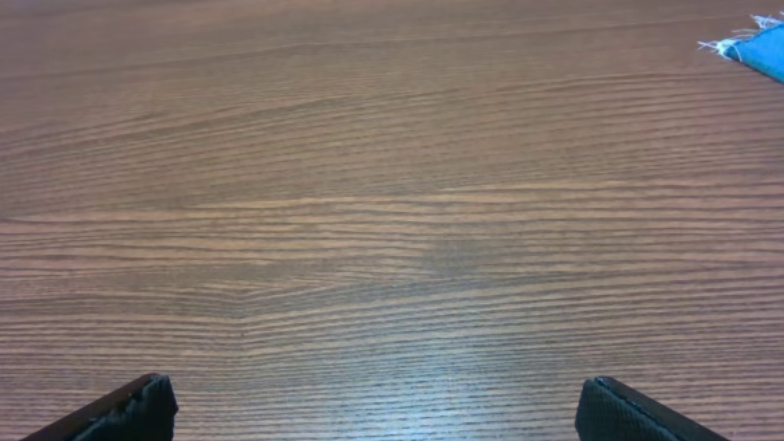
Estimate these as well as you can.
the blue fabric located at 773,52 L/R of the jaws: right
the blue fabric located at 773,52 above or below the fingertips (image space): above
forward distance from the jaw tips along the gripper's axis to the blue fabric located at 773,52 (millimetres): 310
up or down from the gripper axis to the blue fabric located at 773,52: up
